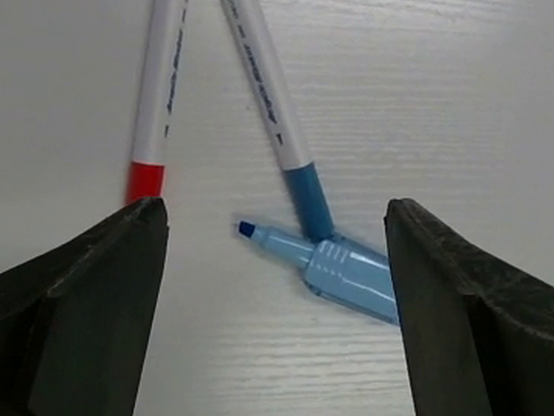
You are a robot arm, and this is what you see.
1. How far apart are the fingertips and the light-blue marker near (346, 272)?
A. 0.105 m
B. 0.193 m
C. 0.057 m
A
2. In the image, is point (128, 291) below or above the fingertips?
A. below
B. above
A
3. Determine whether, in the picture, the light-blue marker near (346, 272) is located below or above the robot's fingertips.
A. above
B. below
B
